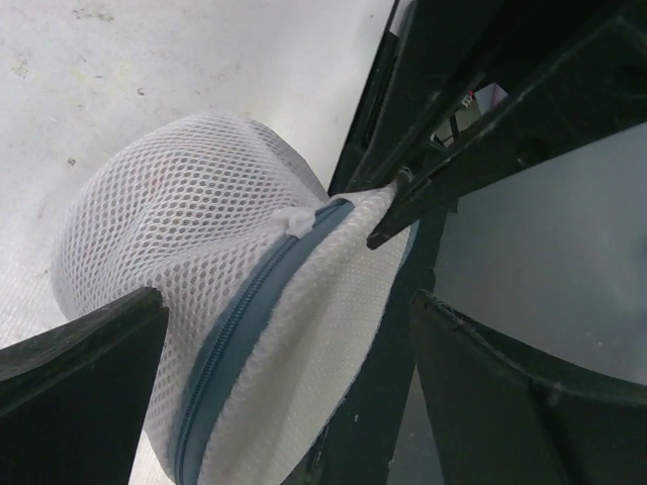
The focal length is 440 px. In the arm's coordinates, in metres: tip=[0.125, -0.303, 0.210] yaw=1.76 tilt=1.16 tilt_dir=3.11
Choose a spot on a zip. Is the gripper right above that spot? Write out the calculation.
Zip: at (232, 322)
Where the gripper would land: (284, 297)
Error right in the image ≈ -0.021 m
Error up in the image ≈ -0.009 m
Image right, in the arm's axes = (cos(yaw), sin(yaw)) = (cos(1.76), sin(1.76)) = (-0.188, 0.982)
Image up, in the arm's axes = (-sin(yaw), cos(yaw)) = (-0.982, -0.188)
Move = error right × image right + error up × image up = -0.021 × (-0.188, 0.982) + (-0.009) × (-0.982, -0.188) = (0.013, -0.019) m
Target = tip + move = (0.125, -0.303) + (0.013, -0.019) = (0.138, -0.322) m
Distance to move = √(0.013² + (-0.019)²) = 0.023 m
Lined up (within 0.02 m)? 0.023 ≥ 0.02, so no
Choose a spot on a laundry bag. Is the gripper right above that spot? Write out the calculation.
Laundry bag: at (205, 219)
Where the gripper would land: (284, 297)
Error right in the image ≈ -0.024 m
Error up in the image ≈ 0.031 m
Image right, in the arm's axes = (cos(yaw), sin(yaw)) = (cos(1.76), sin(1.76)) = (-0.188, 0.982)
Image up, in the arm's axes = (-sin(yaw), cos(yaw)) = (-0.982, -0.188)
Move = error right × image right + error up × image up = -0.024 × (-0.188, 0.982) + 0.031 × (-0.982, -0.188) = (-0.026, -0.029) m
Target = tip + move = (0.125, -0.303) + (-0.026, -0.029) = (0.099, -0.332) m
Distance to move = √((-0.026)² + (-0.029)²) = 0.039 m
Lined up (within 0.02 m)? 0.039 ≥ 0.02, so no
